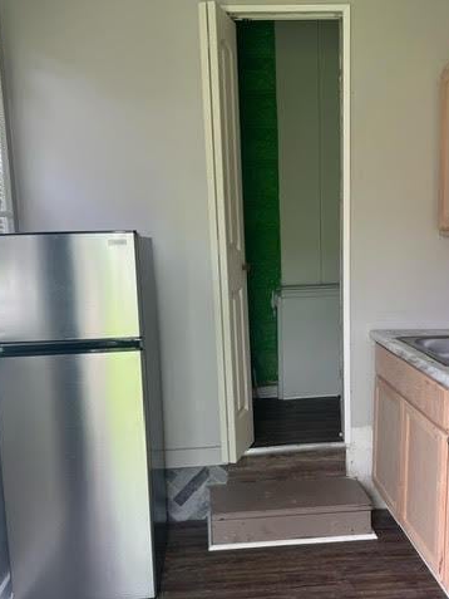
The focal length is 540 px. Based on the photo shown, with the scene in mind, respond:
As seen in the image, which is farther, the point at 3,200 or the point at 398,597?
the point at 3,200

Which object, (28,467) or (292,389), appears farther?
(292,389)

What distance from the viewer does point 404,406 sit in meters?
2.33

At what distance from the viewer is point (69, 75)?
267 centimetres

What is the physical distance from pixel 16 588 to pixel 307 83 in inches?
138

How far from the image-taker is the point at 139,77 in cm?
268

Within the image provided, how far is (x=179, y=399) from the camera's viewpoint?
281 centimetres

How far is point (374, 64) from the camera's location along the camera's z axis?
2718 mm

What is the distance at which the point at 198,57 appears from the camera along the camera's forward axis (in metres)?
2.67

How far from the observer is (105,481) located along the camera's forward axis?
6.97 ft

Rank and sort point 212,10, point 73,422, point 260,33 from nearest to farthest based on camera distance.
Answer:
1. point 73,422
2. point 212,10
3. point 260,33

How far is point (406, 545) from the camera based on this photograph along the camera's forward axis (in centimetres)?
251

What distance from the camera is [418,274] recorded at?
2.82 metres

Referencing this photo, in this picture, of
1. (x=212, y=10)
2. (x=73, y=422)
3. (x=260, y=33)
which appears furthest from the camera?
(x=260, y=33)

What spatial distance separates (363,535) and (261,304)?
75.2 inches

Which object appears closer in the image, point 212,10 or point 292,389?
point 212,10

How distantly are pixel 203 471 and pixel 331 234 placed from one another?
205cm

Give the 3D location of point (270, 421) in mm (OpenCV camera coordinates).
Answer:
(289, 765, 3390)

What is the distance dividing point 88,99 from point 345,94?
1.25 m

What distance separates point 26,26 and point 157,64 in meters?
0.62

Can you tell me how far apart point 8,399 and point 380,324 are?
1.82 meters

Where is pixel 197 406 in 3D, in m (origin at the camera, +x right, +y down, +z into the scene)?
(-0.14, 0.55, 2.81)

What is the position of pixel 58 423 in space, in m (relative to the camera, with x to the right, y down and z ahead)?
(-0.64, 0.48, 2.10)
